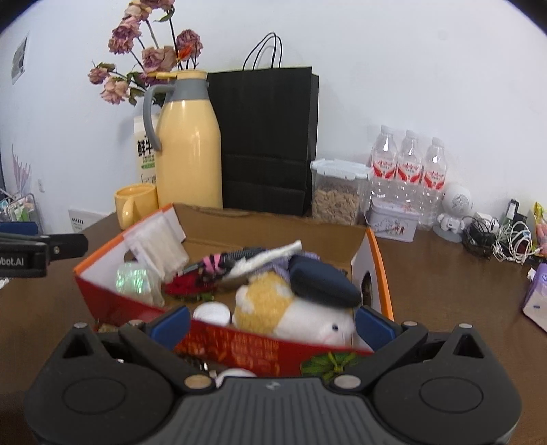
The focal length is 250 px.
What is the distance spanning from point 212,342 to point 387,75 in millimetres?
627

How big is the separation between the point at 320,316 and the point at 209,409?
0.632 feet

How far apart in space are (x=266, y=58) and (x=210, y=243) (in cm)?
48.2

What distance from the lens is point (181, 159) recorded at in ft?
1.403

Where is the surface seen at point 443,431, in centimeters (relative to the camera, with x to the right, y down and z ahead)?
(3.4, 3.7, 3.2)

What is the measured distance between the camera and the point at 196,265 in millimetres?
290

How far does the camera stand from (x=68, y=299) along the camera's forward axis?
0.913ft

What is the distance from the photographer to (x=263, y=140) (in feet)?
1.679

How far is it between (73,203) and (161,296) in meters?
1.191

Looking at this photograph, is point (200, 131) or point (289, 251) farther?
point (200, 131)

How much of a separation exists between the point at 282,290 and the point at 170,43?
0.788 meters

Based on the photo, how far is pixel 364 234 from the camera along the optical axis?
363mm

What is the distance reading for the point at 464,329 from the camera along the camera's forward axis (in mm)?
71

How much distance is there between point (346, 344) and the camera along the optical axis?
214 millimetres

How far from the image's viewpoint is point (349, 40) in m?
0.433

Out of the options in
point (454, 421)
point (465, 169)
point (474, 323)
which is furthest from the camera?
point (465, 169)

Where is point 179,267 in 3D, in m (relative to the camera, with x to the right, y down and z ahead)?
(-0.130, 0.028, 0.335)

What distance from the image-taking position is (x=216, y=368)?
214mm

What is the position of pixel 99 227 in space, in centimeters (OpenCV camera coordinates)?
(-40.4, -4.5, 48.7)

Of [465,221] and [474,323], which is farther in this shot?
[465,221]

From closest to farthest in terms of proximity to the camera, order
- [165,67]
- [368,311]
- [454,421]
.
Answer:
1. [454,421]
2. [368,311]
3. [165,67]

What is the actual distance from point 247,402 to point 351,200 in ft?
1.572

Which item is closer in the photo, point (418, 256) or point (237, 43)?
point (418, 256)
